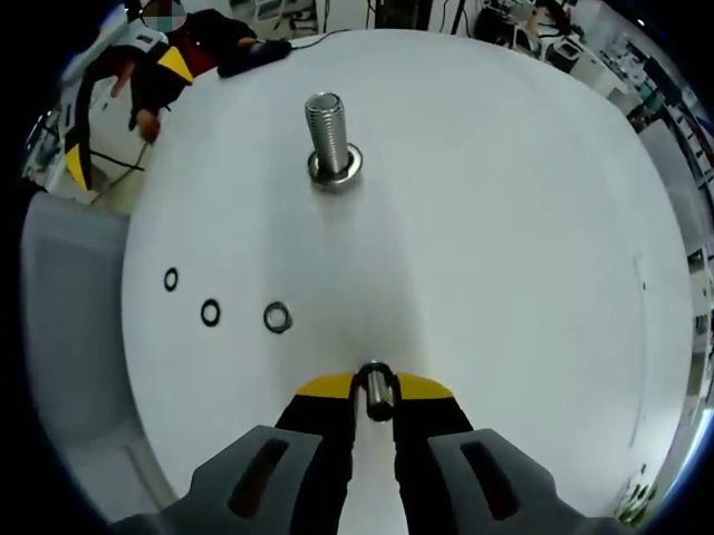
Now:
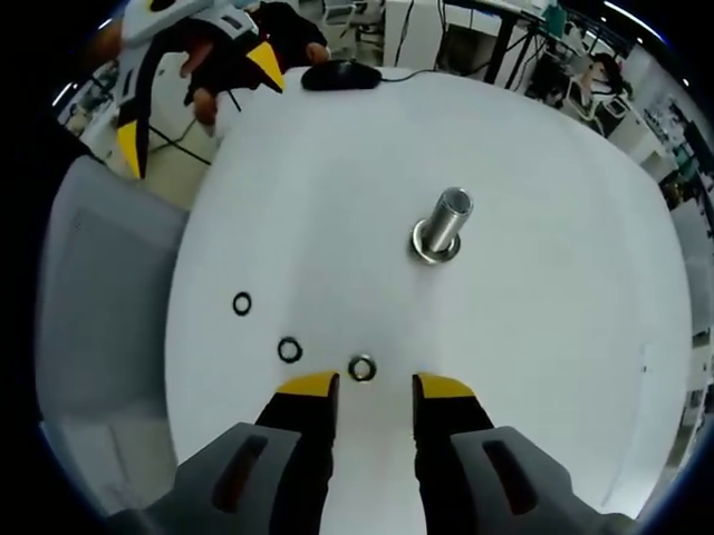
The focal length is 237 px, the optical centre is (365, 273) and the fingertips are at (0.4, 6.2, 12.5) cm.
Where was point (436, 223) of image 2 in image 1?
[319, 139]
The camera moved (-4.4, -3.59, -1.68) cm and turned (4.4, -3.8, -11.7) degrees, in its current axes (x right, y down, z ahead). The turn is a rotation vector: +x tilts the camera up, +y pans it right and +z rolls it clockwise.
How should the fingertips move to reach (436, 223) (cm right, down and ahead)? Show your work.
Same point in image 1: (319, 139)
Lens distortion: noticeable, but triangulation still works here
Without the rotation = (319, 139) rotated by (-4.4, 3.8, 11.7) degrees = (361, 158)
Parallax in x = 361 - 436 = -75 px
Pixels from centre = 361 - 365 = -4 px
Depth = (focal length * move right - pixels from centre * move ahead) / parallax = (237 * (-4.4) - (-4) * (-1.68)) / (-75) = (-1042.8 - 6.72) / (-75) = -1049.52 / (-75) = 14.0 cm
Right of the camera ~ 4.4 cm
Down from the camera ~ -3.1 cm
Offset = (right, down, depth) - fingertips = (4.4, -3.1, 14.0) - (0.4, 6.2, 12.5) = (4.0, -9.3, 1.5) cm
Would closing now pinch that exact spot? no
